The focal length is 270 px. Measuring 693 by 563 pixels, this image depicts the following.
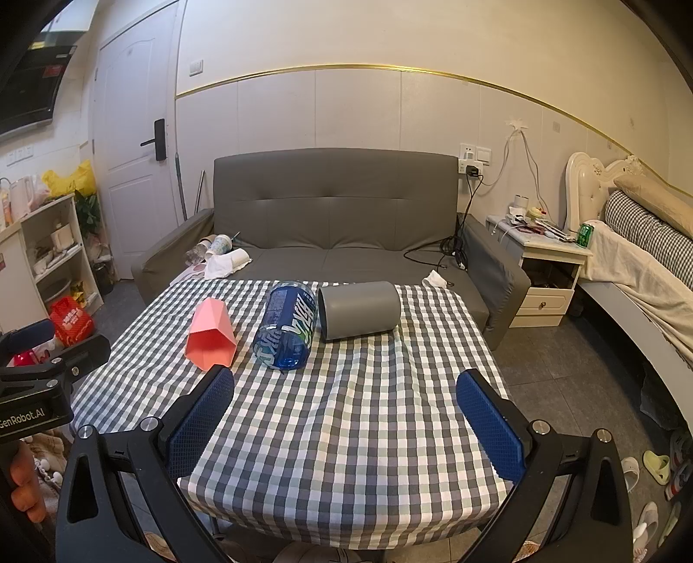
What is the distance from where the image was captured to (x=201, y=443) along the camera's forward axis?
0.07 metres

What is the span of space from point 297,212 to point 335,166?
265 millimetres

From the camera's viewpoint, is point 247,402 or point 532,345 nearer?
point 247,402

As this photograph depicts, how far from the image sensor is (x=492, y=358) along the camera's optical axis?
321mm

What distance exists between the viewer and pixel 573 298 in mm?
1156

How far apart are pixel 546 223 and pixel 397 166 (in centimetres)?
85.1

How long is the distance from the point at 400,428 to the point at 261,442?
138 millimetres

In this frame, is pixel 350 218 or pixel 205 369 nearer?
pixel 205 369

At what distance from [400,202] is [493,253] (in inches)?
18.41

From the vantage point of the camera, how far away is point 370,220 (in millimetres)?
1139

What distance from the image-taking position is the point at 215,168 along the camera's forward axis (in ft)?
3.58

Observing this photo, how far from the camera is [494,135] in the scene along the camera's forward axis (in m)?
1.01

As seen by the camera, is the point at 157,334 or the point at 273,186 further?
the point at 273,186

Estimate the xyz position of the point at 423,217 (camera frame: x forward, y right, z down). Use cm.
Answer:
(111.7, 33.9, -32.7)

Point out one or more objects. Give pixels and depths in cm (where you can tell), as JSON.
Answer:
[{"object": "nightstand", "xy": [550, 269], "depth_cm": 117.0}, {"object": "grey cup", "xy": [360, 310], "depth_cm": 33.6}, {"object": "blue clear cup", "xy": [288, 327]}, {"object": "bed", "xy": [641, 269]}]

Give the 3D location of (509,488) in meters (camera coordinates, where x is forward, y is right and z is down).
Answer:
(0.163, 0.152, 0.185)

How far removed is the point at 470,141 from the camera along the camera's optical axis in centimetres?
105.1

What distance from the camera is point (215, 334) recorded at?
28.5cm
